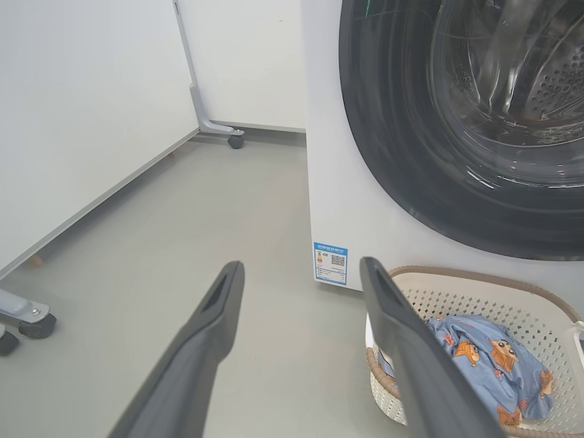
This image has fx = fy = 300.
Find the distance between the point at (253, 56) and the camera. -> 1023 millimetres.
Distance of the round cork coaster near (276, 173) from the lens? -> I'd need a view that shows the round cork coaster, and this one doesn't.
Point to the basket, then give the depth in mm. -> (515, 291), 441 millimetres
Pick the nearer of the point at (353, 390) and the point at (173, 201). -> The point at (353, 390).
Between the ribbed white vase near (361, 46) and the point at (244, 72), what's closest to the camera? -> There isn't a ribbed white vase in this view.
Locate the clothes and estimate the distance from the camera (mm). -> (485, 353), 417 millimetres
Find a white panel. Give the pixel, then the depth in mm. -> (27, 121), 662 millimetres
At which pixel can you see a door, and how far away, in mm? -> (411, 152), 368 millimetres
